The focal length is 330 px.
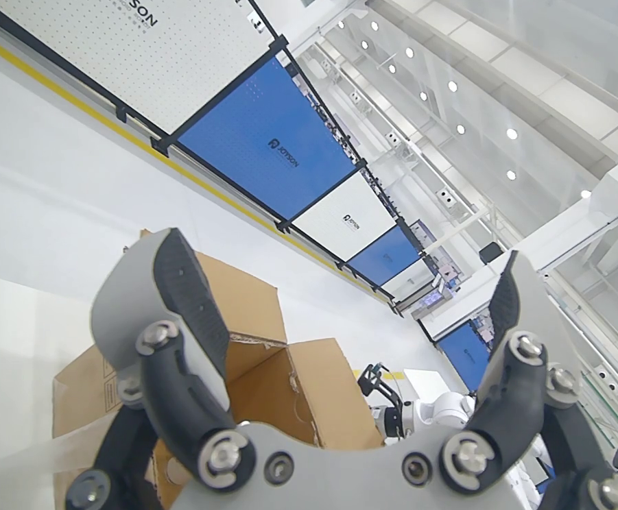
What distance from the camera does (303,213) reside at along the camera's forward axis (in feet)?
11.60

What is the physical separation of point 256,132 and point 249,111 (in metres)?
0.19

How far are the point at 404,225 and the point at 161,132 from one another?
3227mm

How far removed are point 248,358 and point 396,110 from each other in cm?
1068.2

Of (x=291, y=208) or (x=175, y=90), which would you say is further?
(x=291, y=208)

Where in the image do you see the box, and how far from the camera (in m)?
(274, 369), 0.636 m

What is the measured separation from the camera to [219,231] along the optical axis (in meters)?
2.42

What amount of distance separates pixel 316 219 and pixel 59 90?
241.4cm

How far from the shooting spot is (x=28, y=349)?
1.444 feet

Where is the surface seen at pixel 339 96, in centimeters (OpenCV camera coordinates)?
(93.5, -492.2, 982.4)

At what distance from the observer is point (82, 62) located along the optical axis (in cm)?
187.2

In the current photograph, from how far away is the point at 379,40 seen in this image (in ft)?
32.51

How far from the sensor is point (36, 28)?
5.508 ft

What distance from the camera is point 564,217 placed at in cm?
614.4

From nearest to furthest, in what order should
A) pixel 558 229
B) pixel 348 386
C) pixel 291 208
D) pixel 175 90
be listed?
pixel 348 386
pixel 175 90
pixel 291 208
pixel 558 229

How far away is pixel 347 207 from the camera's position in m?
3.74

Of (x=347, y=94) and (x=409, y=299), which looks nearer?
(x=409, y=299)

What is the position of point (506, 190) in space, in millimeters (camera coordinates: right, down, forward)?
(5563, -1823, 8574)
